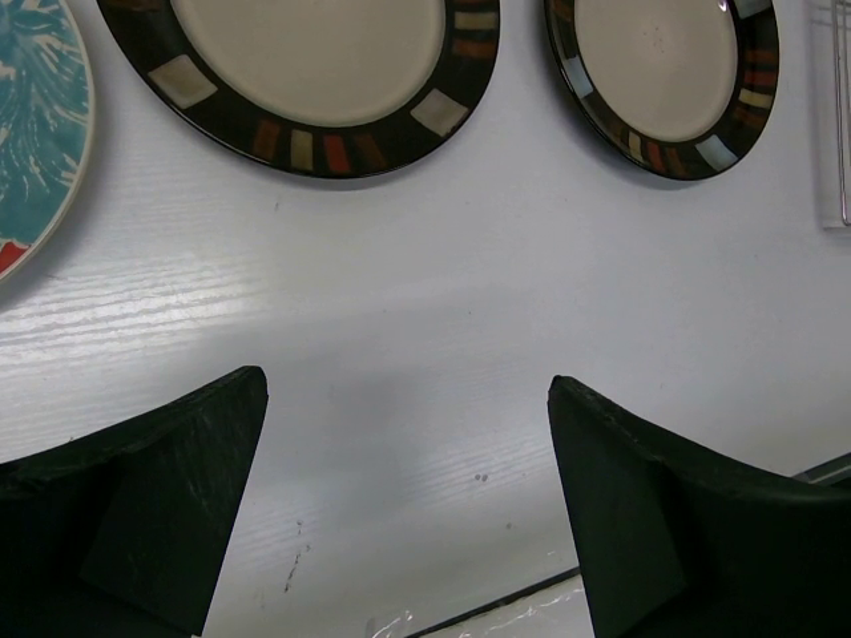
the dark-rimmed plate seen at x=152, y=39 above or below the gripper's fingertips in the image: Above.
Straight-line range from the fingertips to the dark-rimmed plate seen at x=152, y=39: 9.1 in.
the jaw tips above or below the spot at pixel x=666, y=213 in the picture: Below.
